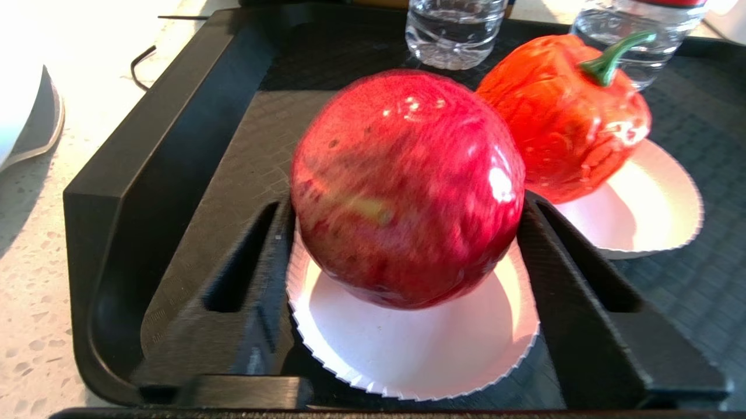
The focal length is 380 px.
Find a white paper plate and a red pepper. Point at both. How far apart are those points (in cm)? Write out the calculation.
White paper plate: at (408, 349), depth ≈ 13.7 cm
Red pepper: at (560, 116), depth ≈ 15.1 cm
Gap across the image ≈ 10.8 cm
Depth gap = 15.1 − 13.7 = 1.4 cm
Total distance = √(gap across the image² + depth gap²) = √(10.8² + 1.4²) = 10.9 cm
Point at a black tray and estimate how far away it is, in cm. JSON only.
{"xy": [174, 145], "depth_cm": 17.5}
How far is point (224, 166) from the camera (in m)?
0.198
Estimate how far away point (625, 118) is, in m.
0.157
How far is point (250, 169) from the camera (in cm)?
19.8
